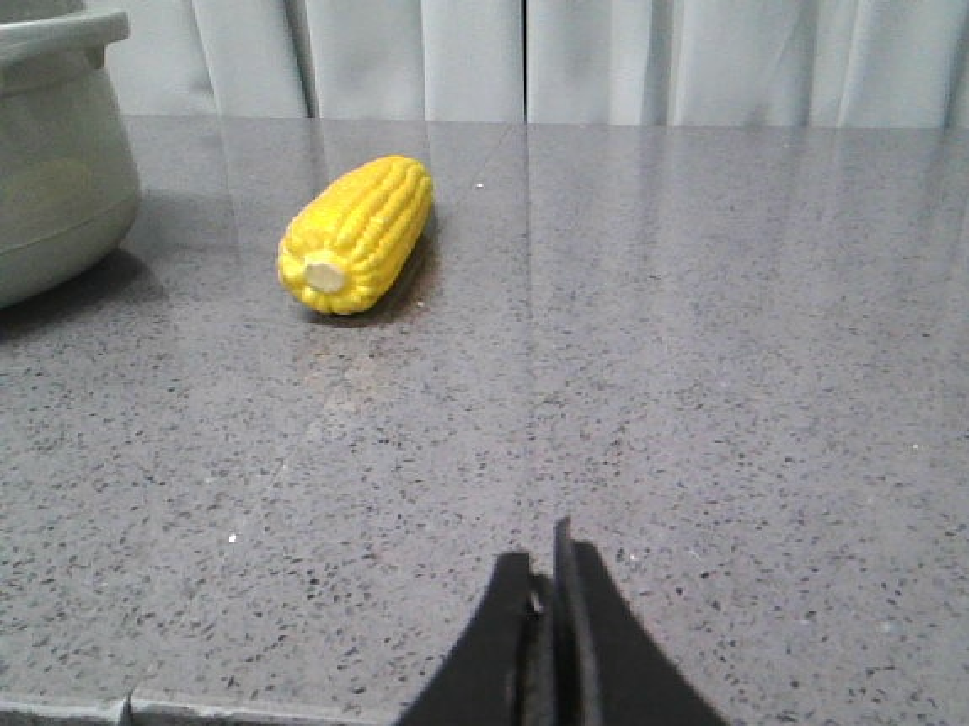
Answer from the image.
Operator: How far away along the pointing direction is the yellow corn from the gripper fingertips? Answer in cm.
Robot: 25.0
Operator: vertical offset, wrist-cam image, gripper line to the yellow corn
Answer in cm.
Robot: 0.3 up
Operator: how far is the yellow corn off the gripper centerline, left or right? Answer in cm.
Robot: 8.4 left
